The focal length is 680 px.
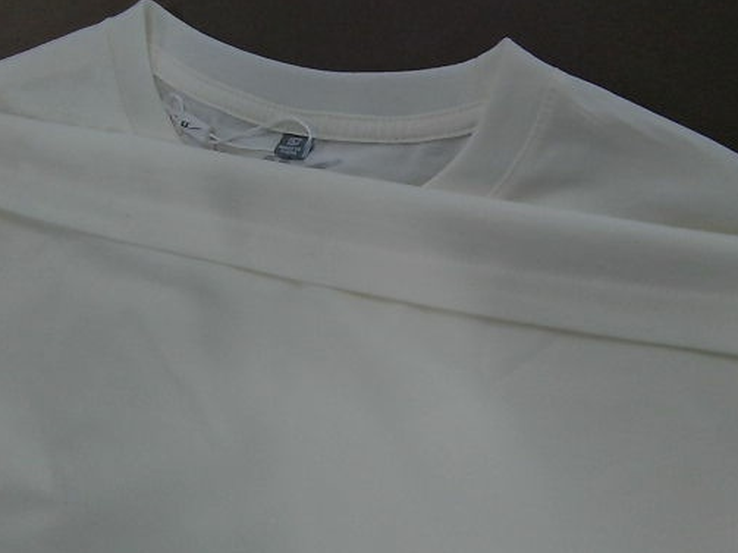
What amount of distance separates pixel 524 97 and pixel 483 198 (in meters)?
0.042

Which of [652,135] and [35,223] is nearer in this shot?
[652,135]

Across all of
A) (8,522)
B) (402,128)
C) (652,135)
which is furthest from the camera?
(8,522)

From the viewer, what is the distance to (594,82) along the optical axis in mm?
249

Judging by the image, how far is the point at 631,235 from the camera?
9.70 inches

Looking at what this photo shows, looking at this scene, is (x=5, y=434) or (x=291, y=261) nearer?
(x=291, y=261)

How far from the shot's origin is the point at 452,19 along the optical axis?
0.264m

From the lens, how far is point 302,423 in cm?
29.3

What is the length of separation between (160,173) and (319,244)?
8.0 cm

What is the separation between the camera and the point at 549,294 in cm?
26.2

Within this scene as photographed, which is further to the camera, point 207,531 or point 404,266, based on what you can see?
point 207,531

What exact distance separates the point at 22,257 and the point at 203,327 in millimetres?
108

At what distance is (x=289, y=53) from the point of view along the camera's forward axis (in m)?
0.287

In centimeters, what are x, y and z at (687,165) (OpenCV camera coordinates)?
(11.6, -4.1, 24.1)

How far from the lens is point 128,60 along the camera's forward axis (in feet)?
1.025

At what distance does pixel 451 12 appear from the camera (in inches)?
10.41

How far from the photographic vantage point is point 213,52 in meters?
0.298

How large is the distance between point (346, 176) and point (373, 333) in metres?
0.066

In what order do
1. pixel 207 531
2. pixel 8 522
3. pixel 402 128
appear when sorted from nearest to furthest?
pixel 402 128, pixel 207 531, pixel 8 522

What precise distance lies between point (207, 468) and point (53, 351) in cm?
10.3

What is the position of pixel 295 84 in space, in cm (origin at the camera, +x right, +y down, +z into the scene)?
(-3.1, -8.1, 28.8)

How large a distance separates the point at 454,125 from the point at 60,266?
0.202 metres

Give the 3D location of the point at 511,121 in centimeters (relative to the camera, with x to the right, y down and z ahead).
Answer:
(5.5, -6.0, 26.0)
